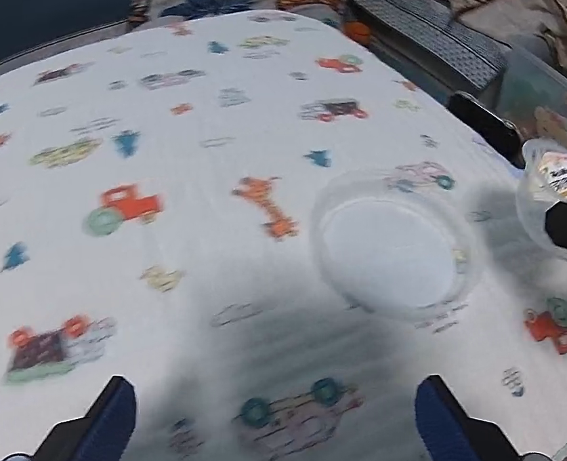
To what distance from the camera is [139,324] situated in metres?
0.179

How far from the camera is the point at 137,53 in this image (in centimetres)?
36.1

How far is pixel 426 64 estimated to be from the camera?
1001 millimetres

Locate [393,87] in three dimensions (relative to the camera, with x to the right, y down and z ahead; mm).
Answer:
(97, -128, 347)

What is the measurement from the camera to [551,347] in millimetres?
188

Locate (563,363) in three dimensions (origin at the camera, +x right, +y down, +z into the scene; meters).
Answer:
(0.154, 0.068, 0.181)

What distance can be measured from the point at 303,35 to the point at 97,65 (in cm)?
21.0

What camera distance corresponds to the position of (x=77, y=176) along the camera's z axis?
0.241m

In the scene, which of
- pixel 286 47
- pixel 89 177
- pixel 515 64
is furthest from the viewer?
pixel 515 64

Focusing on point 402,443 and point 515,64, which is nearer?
point 402,443

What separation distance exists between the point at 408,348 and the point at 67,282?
0.561 ft

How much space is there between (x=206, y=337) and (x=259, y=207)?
8.4 centimetres

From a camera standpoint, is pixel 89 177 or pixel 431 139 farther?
pixel 431 139

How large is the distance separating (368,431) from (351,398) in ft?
0.052

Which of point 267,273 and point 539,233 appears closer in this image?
point 539,233

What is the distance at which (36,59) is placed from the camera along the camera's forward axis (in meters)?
0.895

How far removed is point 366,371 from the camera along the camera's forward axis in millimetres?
174

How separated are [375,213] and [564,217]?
11.7cm

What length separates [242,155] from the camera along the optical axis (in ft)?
0.866

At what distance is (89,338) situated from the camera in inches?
6.74

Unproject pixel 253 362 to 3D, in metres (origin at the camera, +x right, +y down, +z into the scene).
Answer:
(-0.013, 0.056, 0.173)

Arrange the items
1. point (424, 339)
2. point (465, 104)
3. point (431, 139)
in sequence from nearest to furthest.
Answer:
point (424, 339) < point (431, 139) < point (465, 104)

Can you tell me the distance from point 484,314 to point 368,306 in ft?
0.214
